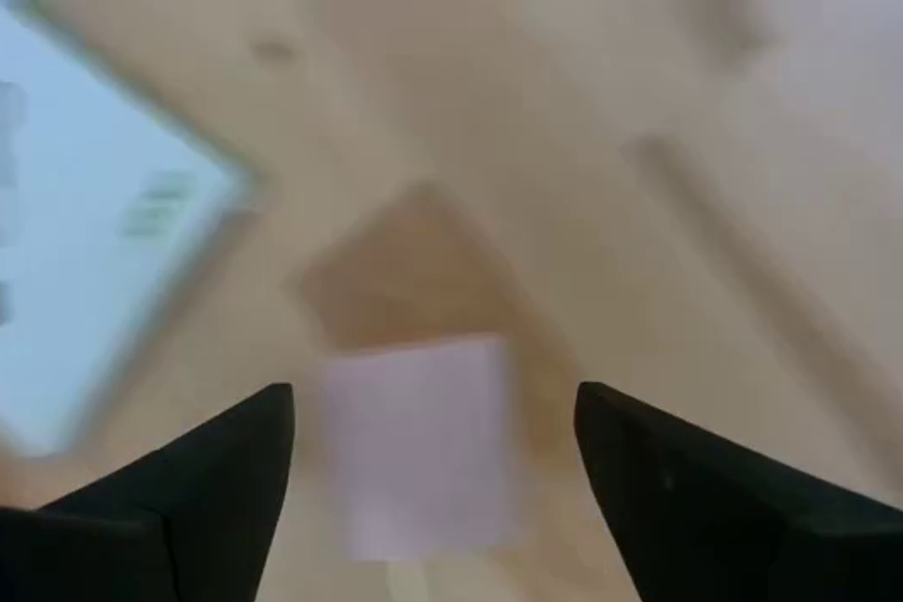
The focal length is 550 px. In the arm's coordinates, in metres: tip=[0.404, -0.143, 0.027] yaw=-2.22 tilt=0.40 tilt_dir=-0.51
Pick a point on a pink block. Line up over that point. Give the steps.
Pink block: pixel (420, 447)
Where the gripper would land: (437, 393)
Gap right in the picture ≈ -0.005 m
Gap up in the picture ≈ -0.014 m
Picture right, in the arm's axes = (cos(yaw), sin(yaw)) = (cos(-2.22), sin(-2.22)) = (-0.605, -0.797)
Picture up, in the arm's axes = (-sin(yaw), cos(yaw)) = (0.797, -0.605)
Move = gap right × picture right + gap up × picture up = -0.005 × (-0.605, -0.797) + (-0.014) × (0.797, -0.605) = (-0.008, 0.012) m
Target = tip + move = (0.404, -0.143) + (-0.008, 0.012) = (0.396, -0.131) m
Distance to move = √((-0.008)² + 0.012²) = 0.014 m
Lined up to begin with (within 0.02 m)? 0.014 < 0.02, so yes
